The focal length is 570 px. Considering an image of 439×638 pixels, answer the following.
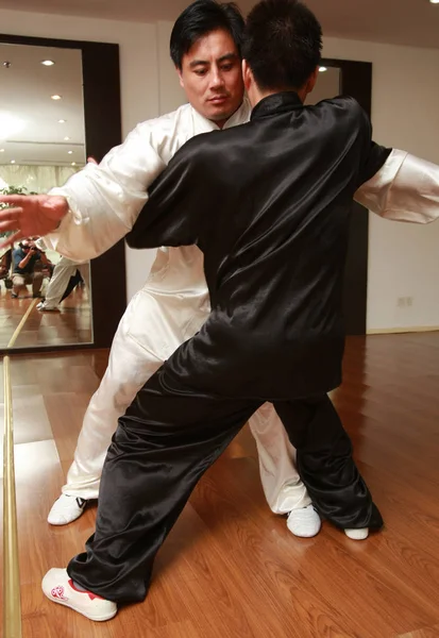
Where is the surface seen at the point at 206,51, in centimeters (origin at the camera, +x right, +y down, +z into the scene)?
(-3, -71, 152)

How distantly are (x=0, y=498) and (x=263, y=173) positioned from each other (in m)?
1.47

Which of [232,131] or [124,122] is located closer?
[232,131]

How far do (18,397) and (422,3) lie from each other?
423 centimetres

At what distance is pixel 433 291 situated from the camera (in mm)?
5793

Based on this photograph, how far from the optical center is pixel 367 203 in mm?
1575

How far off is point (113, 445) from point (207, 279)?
1.62 ft

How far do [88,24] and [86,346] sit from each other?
260cm

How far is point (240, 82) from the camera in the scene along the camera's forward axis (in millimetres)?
1576

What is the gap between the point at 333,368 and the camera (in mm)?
1392

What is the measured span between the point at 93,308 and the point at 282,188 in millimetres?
3878

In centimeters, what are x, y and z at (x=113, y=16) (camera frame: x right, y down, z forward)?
(-85, -241, 457)

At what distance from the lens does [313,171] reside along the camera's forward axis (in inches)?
48.9

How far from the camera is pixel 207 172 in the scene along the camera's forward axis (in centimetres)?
122

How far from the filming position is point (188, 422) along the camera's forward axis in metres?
1.40

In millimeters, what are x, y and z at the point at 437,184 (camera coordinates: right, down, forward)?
(550, -339, 1450)

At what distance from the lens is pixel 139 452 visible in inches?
56.2

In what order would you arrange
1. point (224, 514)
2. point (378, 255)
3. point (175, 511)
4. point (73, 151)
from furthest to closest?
point (378, 255)
point (73, 151)
point (224, 514)
point (175, 511)

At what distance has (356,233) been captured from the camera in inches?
214

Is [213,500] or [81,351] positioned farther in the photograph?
[81,351]

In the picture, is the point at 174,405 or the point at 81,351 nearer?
the point at 174,405

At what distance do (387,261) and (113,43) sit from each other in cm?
315

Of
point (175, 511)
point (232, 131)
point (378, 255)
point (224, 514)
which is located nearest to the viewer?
point (232, 131)
